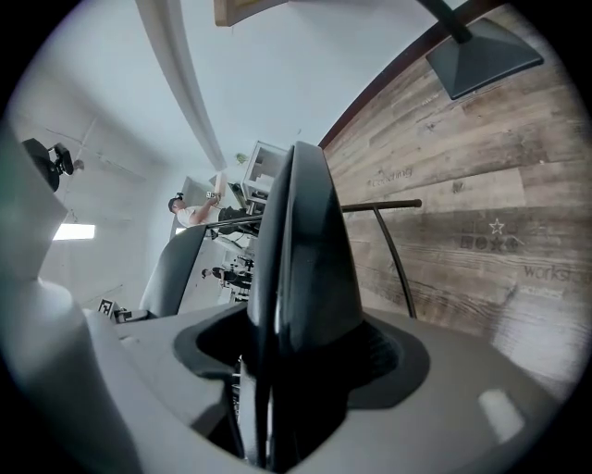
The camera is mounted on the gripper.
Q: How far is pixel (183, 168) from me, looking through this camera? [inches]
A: Its depth is about 89.4 inches.
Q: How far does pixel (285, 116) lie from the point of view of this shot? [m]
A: It's roughly 1.052 meters from the lens.
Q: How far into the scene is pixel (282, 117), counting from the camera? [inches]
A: Its depth is about 42.2 inches.
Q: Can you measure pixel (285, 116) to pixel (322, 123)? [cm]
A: 34.9 centimeters
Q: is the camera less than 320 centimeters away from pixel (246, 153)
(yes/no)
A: yes
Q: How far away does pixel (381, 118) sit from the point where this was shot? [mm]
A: 575 millimeters or so.
